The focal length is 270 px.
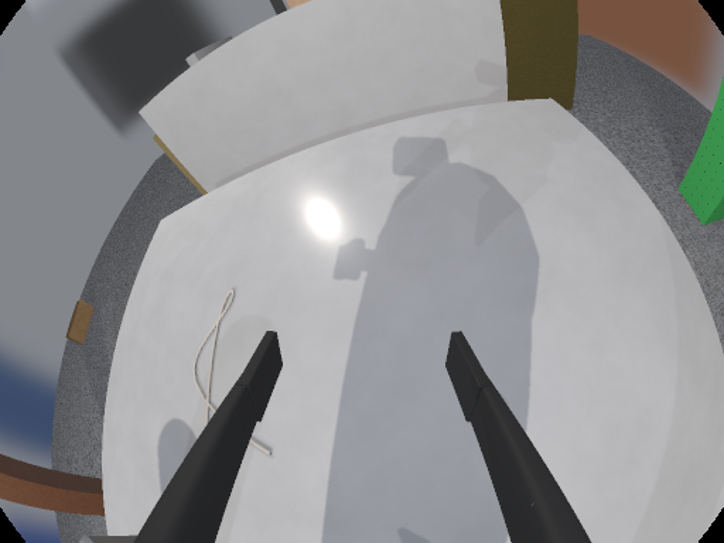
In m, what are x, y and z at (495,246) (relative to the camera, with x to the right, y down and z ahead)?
(0.105, -0.019, 0.192)

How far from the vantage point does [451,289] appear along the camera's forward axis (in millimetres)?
187

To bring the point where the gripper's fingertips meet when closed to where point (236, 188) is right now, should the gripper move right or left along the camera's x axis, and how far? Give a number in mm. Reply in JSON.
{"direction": "left", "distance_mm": 195}

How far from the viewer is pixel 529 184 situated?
211 millimetres

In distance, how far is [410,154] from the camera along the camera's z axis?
281 mm

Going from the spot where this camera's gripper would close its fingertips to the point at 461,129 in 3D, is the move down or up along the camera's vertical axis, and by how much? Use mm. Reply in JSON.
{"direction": "up", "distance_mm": 210}

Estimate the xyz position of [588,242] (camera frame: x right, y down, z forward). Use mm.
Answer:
(186, -24, 164)

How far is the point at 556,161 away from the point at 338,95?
409 millimetres

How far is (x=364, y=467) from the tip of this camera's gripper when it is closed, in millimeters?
93

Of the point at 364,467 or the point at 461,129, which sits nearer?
the point at 364,467

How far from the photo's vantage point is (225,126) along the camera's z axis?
468 mm

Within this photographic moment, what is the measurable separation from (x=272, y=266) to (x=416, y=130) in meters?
0.240

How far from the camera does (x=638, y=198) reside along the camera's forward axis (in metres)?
0.160

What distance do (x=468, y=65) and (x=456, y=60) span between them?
0.096 feet

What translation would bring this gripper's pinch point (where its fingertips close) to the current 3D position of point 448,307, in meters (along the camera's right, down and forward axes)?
(0.060, -0.011, 0.063)

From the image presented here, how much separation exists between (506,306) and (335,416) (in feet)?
0.460

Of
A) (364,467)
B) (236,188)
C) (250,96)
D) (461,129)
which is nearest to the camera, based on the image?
(364,467)

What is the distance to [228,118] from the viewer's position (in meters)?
0.452

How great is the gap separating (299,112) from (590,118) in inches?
76.42

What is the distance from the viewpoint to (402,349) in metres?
0.176

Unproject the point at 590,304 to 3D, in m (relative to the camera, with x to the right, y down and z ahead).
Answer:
(0.164, 0.024, 0.143)

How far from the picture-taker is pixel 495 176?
0.749 ft

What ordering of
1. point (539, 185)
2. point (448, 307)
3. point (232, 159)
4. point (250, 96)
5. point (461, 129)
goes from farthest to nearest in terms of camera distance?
point (232, 159) → point (250, 96) → point (461, 129) → point (539, 185) → point (448, 307)

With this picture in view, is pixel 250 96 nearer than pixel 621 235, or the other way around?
pixel 621 235

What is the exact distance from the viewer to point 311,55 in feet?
1.210

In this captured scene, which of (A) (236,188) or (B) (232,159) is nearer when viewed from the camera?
(A) (236,188)

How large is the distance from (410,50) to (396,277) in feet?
1.447
